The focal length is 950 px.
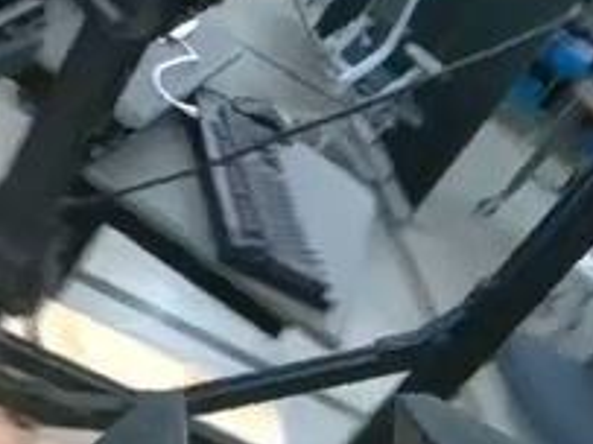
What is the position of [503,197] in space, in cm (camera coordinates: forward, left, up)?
(572.5, -119.2, 13.9)

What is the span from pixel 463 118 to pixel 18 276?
456.2 centimetres

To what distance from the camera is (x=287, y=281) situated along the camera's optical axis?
1085mm

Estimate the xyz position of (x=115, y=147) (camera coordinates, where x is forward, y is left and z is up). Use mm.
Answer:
(1137, 222, 90)

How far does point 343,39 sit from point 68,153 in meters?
4.645

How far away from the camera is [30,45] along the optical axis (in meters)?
0.326

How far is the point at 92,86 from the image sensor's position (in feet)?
2.129

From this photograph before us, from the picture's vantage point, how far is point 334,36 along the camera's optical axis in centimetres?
529.2

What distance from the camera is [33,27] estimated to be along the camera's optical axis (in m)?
0.330

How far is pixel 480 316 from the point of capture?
2.565 ft

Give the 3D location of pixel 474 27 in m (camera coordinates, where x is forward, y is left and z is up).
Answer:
(5.037, -0.895, 0.994)

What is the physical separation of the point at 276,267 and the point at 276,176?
0.269 meters

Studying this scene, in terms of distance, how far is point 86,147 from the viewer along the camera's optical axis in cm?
68.8

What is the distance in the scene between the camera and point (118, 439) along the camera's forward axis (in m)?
0.090

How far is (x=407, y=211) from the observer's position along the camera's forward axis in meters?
5.272
